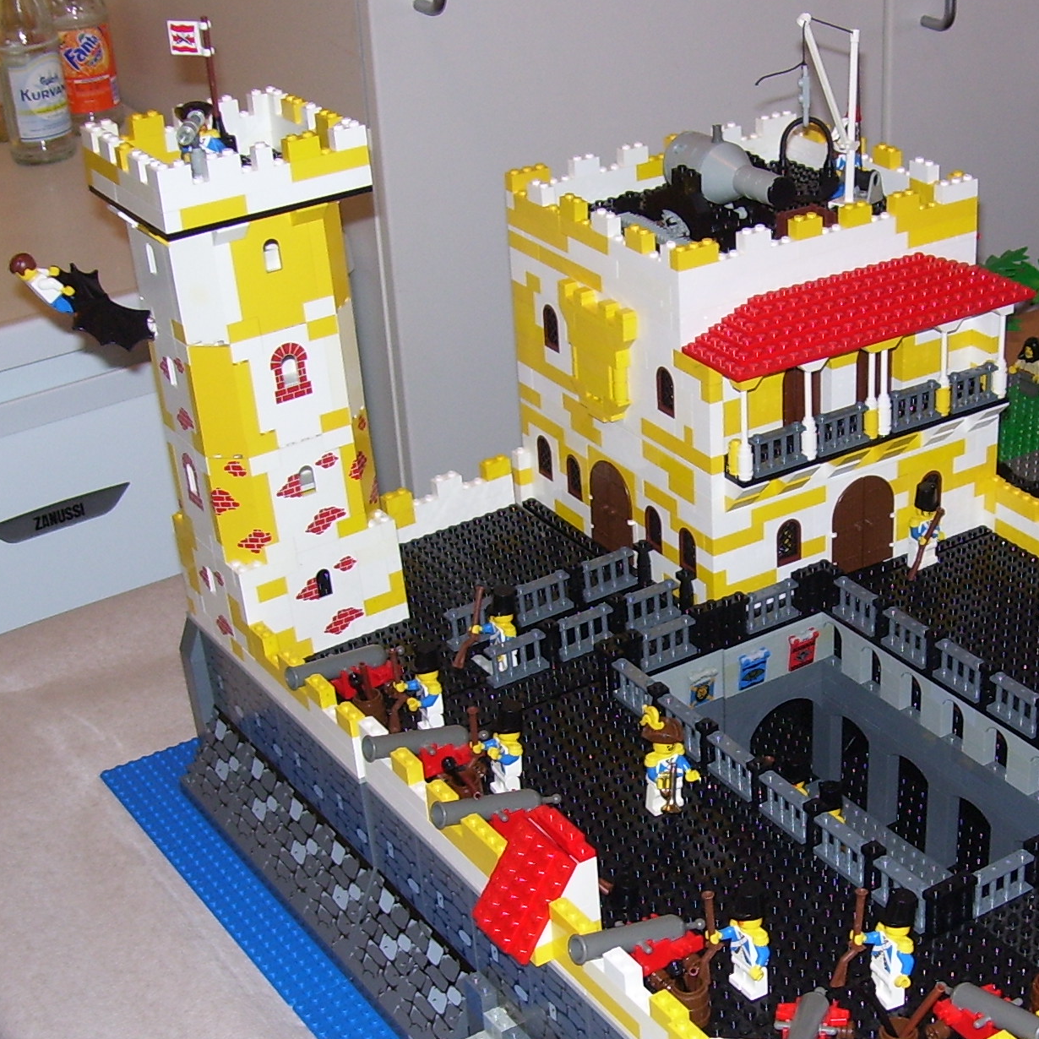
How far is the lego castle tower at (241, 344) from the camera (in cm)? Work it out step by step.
Edges: (222, 102), (353, 638)
Physical size: about 27.5 cm
Apparent size = sqrt((353 - 222)^2 + (638 - 102)^2) = 552 px
Focal length: about 2020 px
Depth = focal length * physical size / apparent size = 2020 * 27.5 / 552 = 100.6 cm
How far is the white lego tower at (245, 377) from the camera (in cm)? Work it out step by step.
Edges: (226, 98), (356, 637)
Physical size: about 27.6 cm
Apparent size = sqrt((356 - 226)^2 + (637 - 98)^2) = 554 px
Depth = focal length * physical size / apparent size = 2020 * 27.6 / 554 = 100.6 cm
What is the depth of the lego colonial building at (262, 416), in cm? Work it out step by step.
Edges: (230, 96), (363, 636)
Physical size: about 27.7 cm
Apparent size = sqrt((363 - 230)^2 + (636 - 96)^2) = 556 px
Depth = focal length * physical size / apparent size = 2020 * 27.7 / 556 = 100.6 cm
